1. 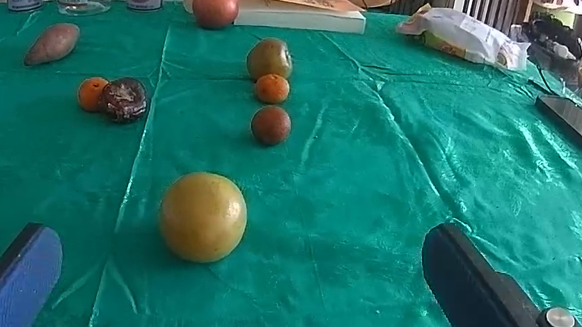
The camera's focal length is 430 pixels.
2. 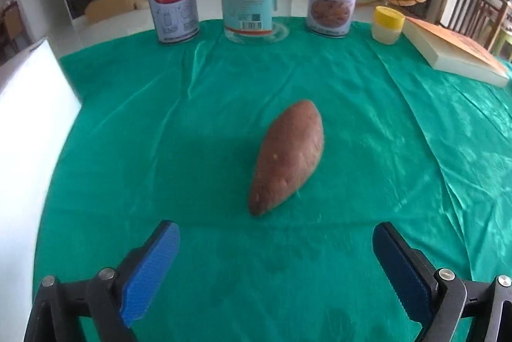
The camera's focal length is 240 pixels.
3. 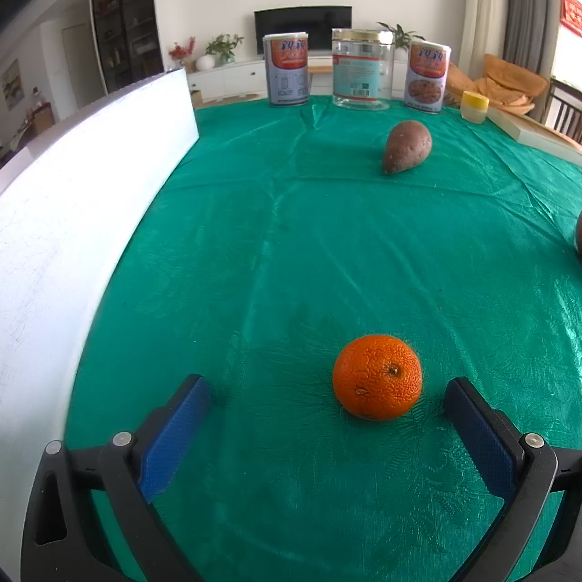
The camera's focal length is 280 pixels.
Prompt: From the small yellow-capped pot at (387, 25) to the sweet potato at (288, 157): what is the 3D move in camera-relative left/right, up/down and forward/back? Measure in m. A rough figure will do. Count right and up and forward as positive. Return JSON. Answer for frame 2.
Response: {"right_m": -0.15, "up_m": -0.18, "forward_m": -0.13}

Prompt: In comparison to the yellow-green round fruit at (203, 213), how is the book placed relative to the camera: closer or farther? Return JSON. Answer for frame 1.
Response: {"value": "farther"}

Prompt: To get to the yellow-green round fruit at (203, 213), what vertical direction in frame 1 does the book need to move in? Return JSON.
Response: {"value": "down"}

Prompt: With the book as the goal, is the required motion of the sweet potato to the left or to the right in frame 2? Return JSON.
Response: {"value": "right"}

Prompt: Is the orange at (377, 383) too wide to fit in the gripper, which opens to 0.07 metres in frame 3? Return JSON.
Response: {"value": false}

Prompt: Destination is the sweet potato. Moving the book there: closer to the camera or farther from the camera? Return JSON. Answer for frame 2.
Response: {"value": "closer"}

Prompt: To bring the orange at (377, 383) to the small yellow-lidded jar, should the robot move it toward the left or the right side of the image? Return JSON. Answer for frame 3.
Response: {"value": "right"}

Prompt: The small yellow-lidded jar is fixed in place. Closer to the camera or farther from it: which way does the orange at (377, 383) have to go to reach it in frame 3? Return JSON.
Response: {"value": "farther"}

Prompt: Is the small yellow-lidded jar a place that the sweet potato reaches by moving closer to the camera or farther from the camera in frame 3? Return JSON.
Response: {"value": "farther"}

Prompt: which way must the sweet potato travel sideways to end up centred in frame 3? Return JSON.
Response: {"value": "left"}

